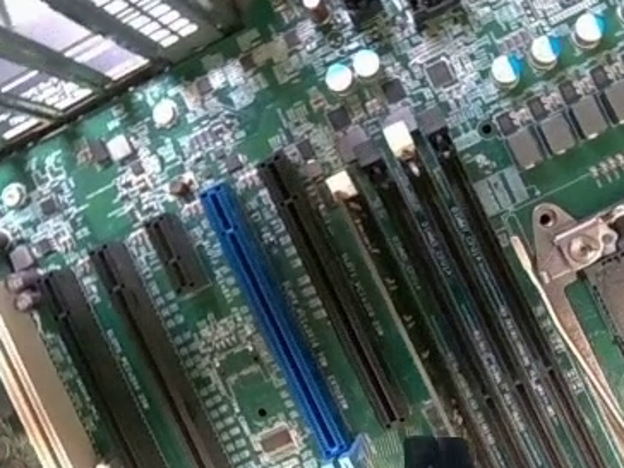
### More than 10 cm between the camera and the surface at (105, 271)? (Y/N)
Y.

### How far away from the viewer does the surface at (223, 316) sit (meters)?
That's 0.220 m.

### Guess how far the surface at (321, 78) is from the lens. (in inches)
Around 8.4 in.

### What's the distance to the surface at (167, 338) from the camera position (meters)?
The camera is 0.223 m from the surface at (167, 338).

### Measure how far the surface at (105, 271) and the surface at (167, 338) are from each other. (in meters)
Somewhere around 0.029 m.

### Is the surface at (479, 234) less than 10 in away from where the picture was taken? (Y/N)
Y.

